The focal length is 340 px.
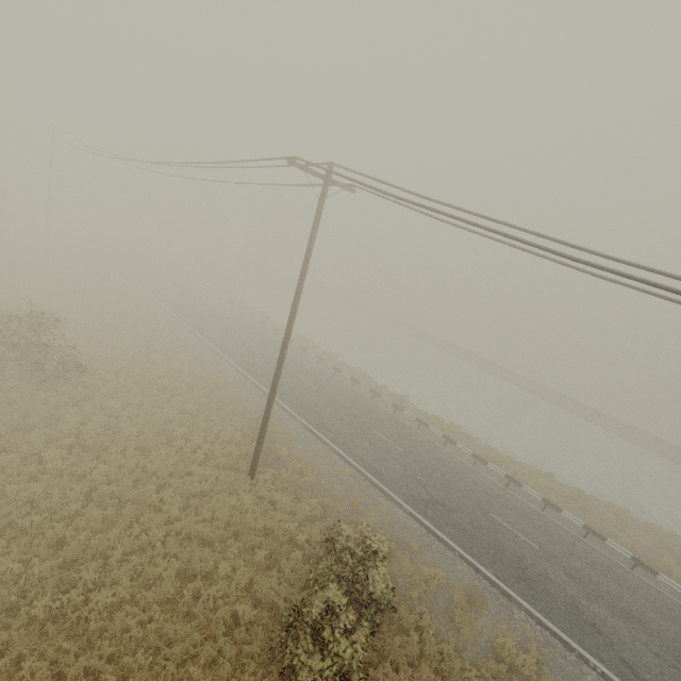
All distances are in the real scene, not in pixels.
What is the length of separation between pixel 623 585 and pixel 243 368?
22523 mm

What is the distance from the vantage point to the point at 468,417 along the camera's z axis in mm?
30203

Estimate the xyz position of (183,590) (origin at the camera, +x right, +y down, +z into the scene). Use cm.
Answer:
(-442, 702, 959)

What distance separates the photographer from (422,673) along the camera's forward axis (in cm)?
931

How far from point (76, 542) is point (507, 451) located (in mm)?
25635

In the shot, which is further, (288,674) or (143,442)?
(143,442)

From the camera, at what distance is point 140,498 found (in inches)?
455

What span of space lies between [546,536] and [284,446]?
13201mm

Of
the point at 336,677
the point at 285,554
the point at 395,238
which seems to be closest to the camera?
the point at 336,677

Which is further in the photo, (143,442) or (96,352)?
(96,352)

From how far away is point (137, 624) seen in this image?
8.51m

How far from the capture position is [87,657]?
24.7 ft

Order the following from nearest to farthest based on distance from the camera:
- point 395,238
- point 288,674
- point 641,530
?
1. point 288,674
2. point 641,530
3. point 395,238

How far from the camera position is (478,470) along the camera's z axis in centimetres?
2034

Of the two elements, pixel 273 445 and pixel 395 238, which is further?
pixel 395 238

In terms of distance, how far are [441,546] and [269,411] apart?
890 cm

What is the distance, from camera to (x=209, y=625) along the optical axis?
29.5 ft

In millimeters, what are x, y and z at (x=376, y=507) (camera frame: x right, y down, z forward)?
(1560, 7290, 14906)

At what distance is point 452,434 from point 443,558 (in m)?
11.9
